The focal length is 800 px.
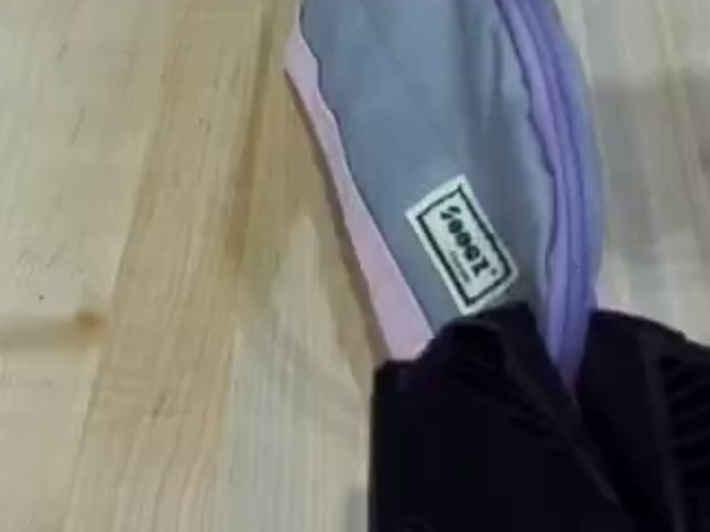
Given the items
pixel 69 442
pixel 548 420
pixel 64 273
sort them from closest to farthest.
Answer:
pixel 548 420
pixel 69 442
pixel 64 273

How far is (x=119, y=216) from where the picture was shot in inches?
12.25

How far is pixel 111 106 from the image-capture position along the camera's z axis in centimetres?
34.0

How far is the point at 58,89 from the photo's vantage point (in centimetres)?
34.4

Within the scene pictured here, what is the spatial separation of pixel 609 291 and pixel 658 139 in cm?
8.2

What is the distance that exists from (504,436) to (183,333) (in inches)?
7.20

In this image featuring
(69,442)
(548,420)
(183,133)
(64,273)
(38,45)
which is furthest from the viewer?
(38,45)

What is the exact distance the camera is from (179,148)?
0.330 m

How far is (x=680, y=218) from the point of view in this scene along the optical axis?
0.319 m

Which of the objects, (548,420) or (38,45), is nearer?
(548,420)

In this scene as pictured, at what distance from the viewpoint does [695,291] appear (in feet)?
0.989

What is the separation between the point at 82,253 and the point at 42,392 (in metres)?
0.056

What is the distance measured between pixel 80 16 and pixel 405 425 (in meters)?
0.308

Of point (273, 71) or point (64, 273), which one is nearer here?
point (64, 273)

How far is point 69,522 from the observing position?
0.821ft

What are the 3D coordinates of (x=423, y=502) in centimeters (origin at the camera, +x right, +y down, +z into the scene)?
(0.9, 3.3, 11.1)

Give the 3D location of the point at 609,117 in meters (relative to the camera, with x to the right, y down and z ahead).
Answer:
(0.111, -0.064, 0.347)

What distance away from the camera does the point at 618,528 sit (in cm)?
10.3

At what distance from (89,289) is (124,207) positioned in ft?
0.123

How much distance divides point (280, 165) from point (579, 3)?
173mm

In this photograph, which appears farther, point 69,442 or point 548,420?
point 69,442

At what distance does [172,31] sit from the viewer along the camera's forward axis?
0.364 metres

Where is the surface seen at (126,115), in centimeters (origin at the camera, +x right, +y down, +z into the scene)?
(-9.6, -6.3, 33.8)
